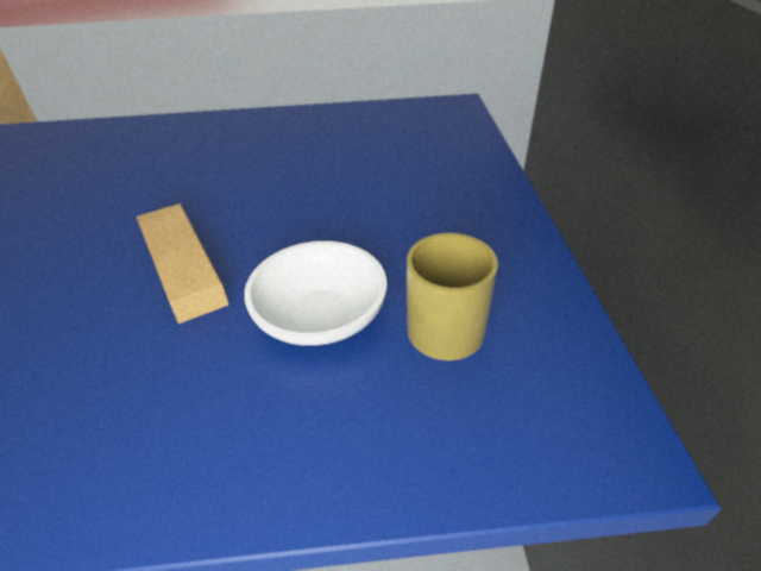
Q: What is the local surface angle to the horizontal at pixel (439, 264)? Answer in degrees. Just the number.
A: 90
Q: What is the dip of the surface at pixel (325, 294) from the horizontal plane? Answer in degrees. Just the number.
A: 2
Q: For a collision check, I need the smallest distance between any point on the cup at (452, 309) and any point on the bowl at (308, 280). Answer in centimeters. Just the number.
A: 2.1
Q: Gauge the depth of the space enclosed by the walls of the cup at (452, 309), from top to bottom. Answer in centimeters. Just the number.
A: 7.8
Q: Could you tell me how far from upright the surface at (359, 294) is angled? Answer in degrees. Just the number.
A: 62
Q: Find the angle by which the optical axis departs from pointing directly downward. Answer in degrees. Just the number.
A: 47
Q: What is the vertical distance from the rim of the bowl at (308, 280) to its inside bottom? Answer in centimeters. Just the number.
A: 3.1
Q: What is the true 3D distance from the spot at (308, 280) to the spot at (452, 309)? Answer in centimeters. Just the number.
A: 17.0
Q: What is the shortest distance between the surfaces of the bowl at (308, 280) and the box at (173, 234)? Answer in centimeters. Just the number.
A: 2.6
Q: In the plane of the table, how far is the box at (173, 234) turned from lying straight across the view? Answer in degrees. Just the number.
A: 60
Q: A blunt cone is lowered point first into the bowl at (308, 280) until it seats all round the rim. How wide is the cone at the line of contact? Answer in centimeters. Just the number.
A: 11.7
